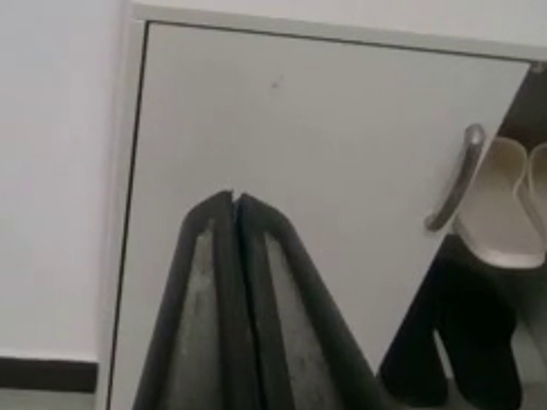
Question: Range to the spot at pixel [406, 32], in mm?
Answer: 478 mm.

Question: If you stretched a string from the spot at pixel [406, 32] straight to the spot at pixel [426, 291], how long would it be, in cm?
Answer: 51.1 cm.

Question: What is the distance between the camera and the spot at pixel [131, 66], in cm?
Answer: 44.1 cm.

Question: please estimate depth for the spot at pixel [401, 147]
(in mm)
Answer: 537 mm.

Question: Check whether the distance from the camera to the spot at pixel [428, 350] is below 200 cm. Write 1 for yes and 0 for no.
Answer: 1

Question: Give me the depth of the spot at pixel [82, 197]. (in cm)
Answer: 89.2 cm.

